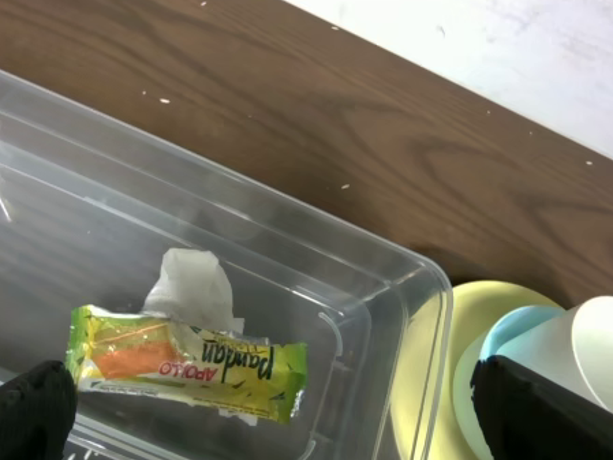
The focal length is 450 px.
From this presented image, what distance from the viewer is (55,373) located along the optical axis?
0.085 metres

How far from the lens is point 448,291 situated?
0.229m

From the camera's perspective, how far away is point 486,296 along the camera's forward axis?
0.355 meters

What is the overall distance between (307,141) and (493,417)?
0.306m

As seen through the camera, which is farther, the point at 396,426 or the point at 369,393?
the point at 369,393

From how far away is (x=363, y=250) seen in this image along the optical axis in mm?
247

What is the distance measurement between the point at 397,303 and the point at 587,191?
294 mm

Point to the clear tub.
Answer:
[377,272]

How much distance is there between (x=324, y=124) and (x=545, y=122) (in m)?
0.236

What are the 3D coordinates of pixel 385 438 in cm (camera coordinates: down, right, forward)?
(10.3, 3.8, 22.1)

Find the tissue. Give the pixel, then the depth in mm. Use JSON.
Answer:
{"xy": [193, 287], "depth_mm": 263}

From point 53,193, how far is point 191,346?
0.497 ft

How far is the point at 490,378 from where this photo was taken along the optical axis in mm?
94

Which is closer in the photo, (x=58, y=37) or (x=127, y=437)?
(x=127, y=437)

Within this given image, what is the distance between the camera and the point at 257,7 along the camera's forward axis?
42.3cm

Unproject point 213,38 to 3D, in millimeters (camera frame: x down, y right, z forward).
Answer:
(-173, -84, 392)

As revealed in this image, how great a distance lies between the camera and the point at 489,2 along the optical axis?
0.381m

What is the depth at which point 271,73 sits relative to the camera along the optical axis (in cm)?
39.4

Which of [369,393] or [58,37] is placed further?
[58,37]
